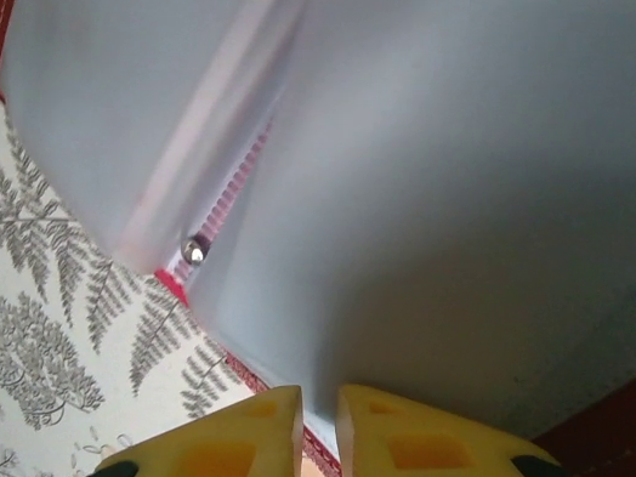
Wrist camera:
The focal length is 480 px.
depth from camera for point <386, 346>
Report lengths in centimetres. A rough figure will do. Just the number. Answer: 8
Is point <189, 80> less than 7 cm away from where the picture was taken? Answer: no
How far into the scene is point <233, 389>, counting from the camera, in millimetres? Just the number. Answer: 116
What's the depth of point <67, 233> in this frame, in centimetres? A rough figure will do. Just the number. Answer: 13
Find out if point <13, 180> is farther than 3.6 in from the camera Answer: yes
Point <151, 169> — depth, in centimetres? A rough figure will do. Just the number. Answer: 10
